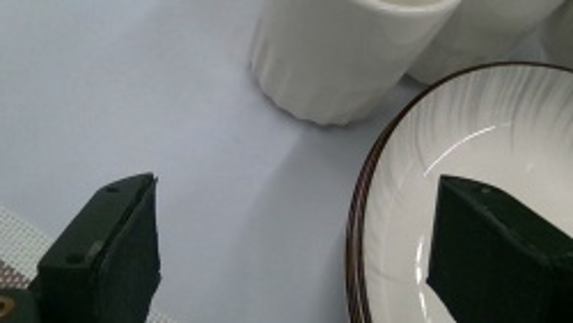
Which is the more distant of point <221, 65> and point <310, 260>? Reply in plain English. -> Point <221, 65>, it's more distant.
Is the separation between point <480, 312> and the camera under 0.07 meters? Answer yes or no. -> No.
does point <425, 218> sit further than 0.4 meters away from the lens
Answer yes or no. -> No.
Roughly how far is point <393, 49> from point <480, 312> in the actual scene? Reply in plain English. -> That's roughly 0.102 meters.
